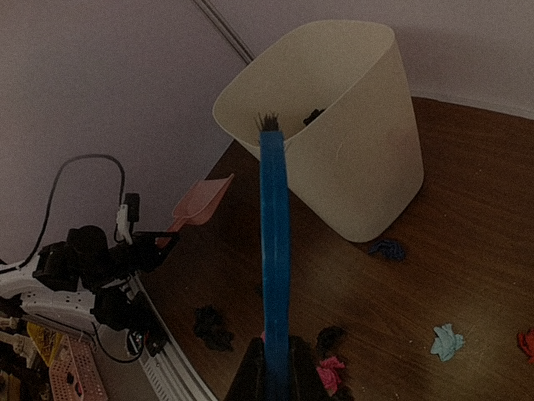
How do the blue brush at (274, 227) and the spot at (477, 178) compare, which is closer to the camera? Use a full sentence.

Of the blue brush at (274, 227) and the spot at (477, 178), the camera is closer to the blue brush at (274, 227).

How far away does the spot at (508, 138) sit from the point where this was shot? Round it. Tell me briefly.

Measured from the camera, the spot at (508, 138) is 36cm away.

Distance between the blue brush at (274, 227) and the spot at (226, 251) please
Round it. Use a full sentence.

The actual distance between the blue brush at (274, 227) and the spot at (226, 251) is close to 54cm.

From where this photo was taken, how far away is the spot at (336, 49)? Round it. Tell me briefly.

The depth at the spot at (336, 49) is 36cm.

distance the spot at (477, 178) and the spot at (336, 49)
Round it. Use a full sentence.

The vector from the spot at (477, 178) to the spot at (336, 49) has a length of 30cm.

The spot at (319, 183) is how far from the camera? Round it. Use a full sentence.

In this image, the depth of the spot at (319, 183) is roughly 29cm.

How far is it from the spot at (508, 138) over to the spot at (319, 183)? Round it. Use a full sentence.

Taking depth into account, the spot at (508, 138) and the spot at (319, 183) are 37cm apart.

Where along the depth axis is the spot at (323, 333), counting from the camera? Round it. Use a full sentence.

The camera sees the spot at (323, 333) at a depth of 37cm.

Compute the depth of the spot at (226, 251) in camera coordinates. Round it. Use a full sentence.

The distance between the lens and the spot at (226, 251) is 59cm.

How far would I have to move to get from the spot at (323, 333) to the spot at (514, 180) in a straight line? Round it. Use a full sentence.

distance from the spot at (323, 333) to the spot at (514, 180) is roughly 38cm

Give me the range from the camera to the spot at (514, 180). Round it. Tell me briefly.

Measured from the camera, the spot at (514, 180) is 32cm away.

